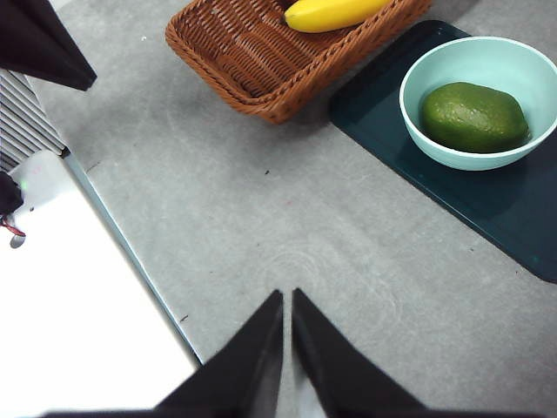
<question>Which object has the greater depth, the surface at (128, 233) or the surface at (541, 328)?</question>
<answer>the surface at (128, 233)</answer>
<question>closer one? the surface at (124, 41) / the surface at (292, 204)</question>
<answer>the surface at (292, 204)</answer>
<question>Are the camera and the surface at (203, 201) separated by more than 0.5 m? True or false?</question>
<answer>false</answer>
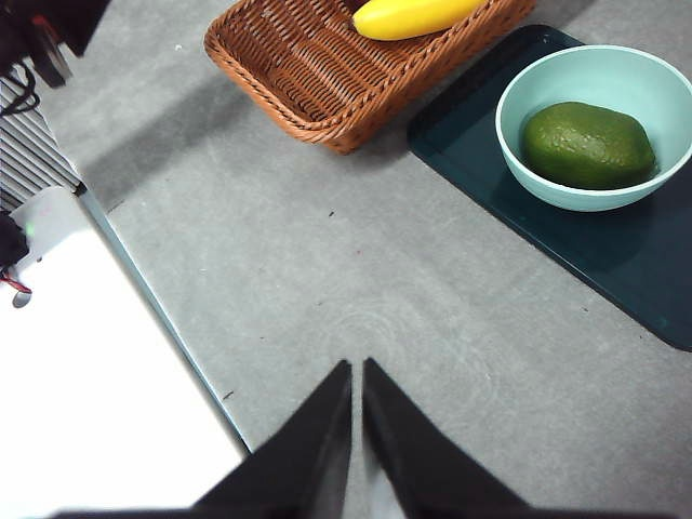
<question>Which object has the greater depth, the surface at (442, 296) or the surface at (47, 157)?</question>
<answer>the surface at (47, 157)</answer>
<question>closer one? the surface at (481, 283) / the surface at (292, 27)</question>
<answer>the surface at (481, 283)</answer>
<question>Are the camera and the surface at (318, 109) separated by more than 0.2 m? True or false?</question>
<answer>true</answer>
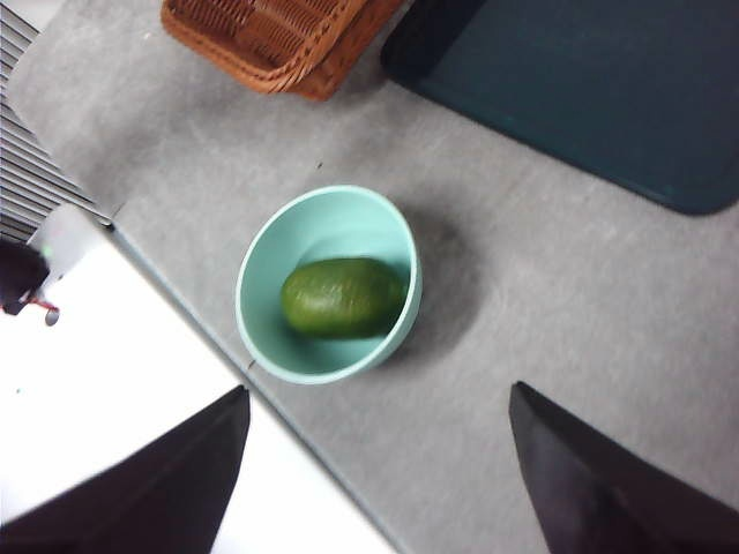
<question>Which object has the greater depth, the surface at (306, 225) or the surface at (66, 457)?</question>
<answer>the surface at (66, 457)</answer>
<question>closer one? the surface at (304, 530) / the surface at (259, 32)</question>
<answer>the surface at (304, 530)</answer>
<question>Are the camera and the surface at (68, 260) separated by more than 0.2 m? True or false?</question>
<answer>true</answer>
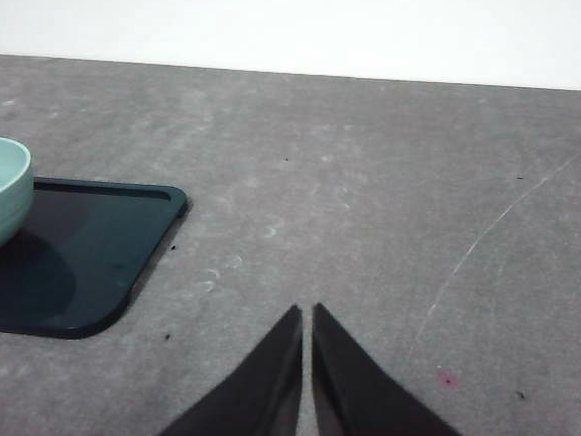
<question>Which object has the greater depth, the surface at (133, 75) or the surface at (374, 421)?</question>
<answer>the surface at (133, 75)</answer>
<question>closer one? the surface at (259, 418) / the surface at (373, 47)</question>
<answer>the surface at (259, 418)</answer>
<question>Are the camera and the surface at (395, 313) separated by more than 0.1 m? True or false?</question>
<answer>true</answer>
